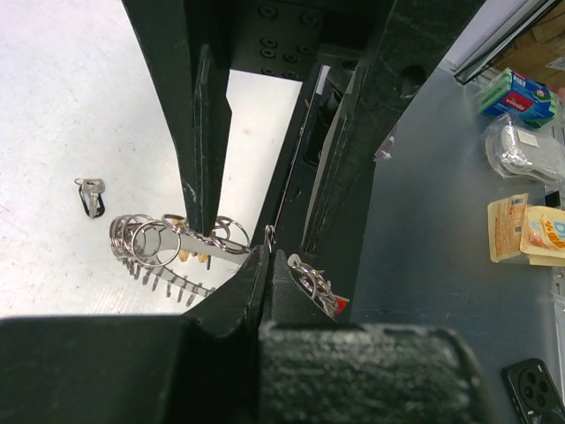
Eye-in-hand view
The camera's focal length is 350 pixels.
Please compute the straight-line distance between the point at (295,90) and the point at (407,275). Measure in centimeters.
Approximately 35.5 centimeters.
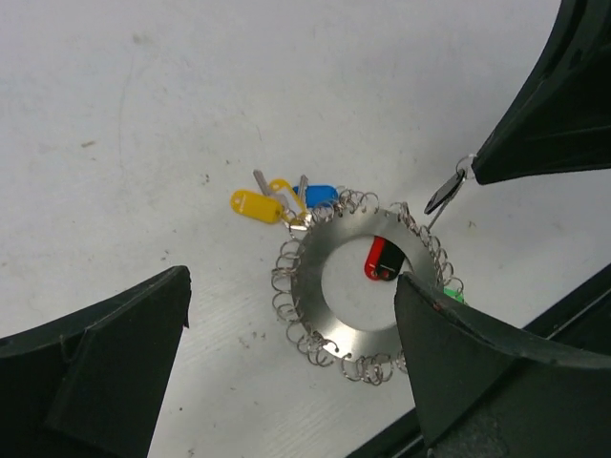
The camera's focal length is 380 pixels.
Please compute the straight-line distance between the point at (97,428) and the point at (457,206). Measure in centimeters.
Approximately 36.4 centimeters.
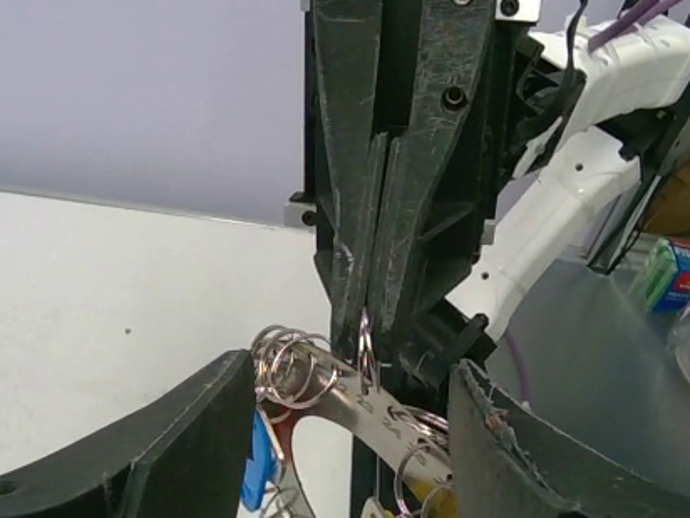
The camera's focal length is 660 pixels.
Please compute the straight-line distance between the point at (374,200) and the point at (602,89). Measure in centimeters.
Approximately 28.2 centimeters.
